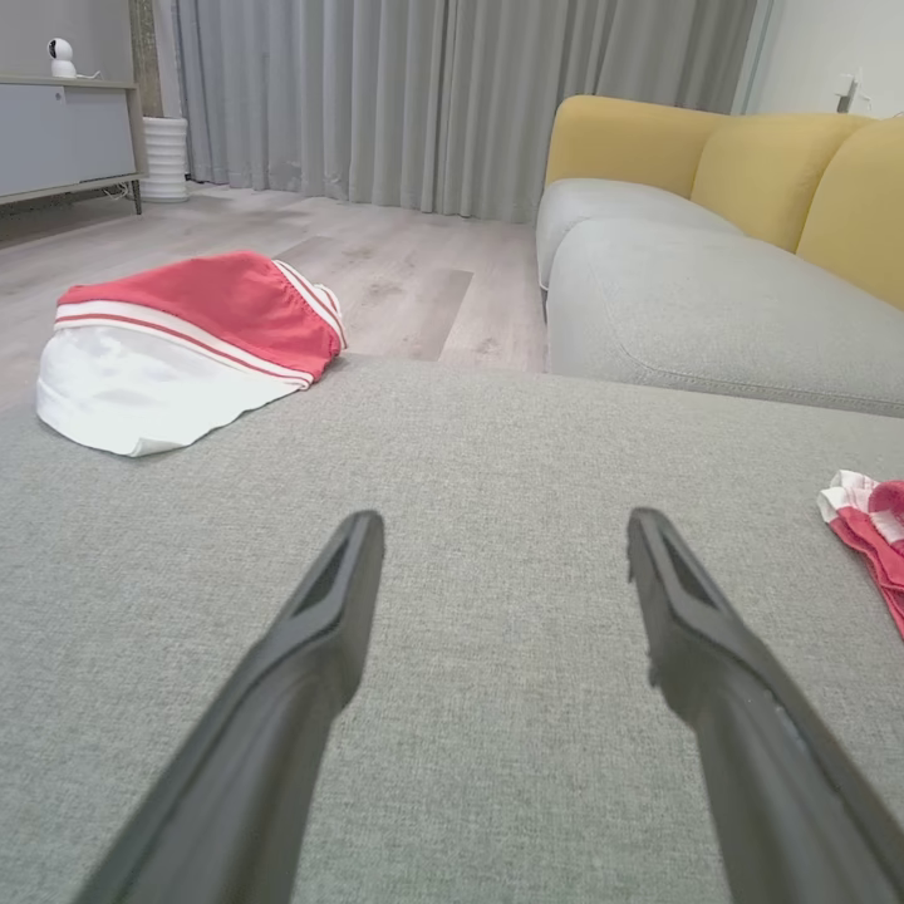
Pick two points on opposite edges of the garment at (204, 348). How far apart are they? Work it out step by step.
Physical size ≈ 19.7 cm
Edges: (36, 388), (341, 316)
Size in the image = √((341 - 36)² + (388 - 316)²) = 313 px
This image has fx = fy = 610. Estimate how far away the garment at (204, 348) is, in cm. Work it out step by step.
Depth = focal length · physical size / size in the image = 610 · 19.7 / 313 = 38.4 cm
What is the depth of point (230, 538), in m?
0.266
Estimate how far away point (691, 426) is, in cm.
41.2
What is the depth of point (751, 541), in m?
0.296
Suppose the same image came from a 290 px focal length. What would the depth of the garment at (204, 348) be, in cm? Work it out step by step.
Depth = focal length · physical size / size in the image = 290 · 19.7 / 313 = 18.3 cm
